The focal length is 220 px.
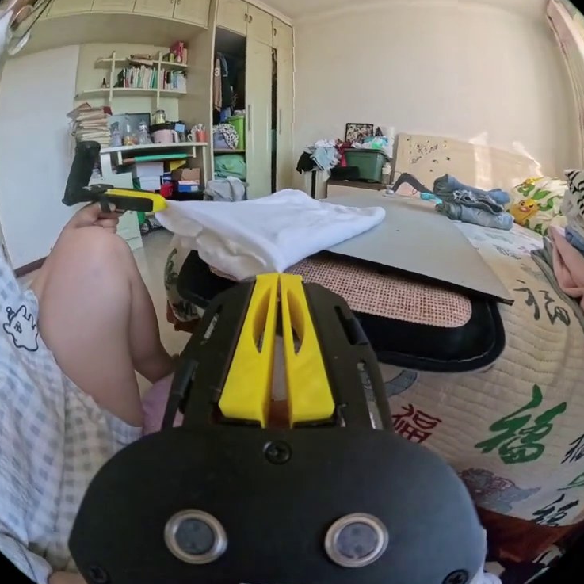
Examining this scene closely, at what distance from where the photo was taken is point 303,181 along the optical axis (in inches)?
106.15

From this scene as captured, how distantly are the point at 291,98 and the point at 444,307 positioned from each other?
3.678 meters

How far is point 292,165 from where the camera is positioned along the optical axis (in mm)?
3048

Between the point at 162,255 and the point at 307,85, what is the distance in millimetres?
3047

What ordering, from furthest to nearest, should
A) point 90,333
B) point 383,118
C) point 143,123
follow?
point 383,118
point 143,123
point 90,333

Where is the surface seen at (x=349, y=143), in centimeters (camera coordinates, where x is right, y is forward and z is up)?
(72.9, 234.5, 181.3)

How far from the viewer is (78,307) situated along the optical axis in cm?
24.4

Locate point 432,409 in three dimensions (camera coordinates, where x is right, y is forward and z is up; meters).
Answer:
(0.188, 0.244, -0.157)

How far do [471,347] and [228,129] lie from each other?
2983mm

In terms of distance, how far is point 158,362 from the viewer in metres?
0.507

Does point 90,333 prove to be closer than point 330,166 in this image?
Yes

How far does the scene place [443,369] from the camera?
17.0cm

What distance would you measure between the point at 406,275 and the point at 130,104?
10.264ft

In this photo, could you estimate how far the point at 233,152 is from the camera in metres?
2.391

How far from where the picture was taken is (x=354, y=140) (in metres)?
2.461

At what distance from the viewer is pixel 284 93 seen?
7.923ft

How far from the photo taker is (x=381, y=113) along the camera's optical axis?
213.4cm

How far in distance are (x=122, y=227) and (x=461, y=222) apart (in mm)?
2548

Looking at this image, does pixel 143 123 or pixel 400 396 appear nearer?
pixel 400 396

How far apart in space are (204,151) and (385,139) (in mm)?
2112

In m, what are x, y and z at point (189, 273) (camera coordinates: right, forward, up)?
(-0.181, 0.369, 0.031)

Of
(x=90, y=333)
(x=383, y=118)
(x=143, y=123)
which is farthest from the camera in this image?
(x=383, y=118)
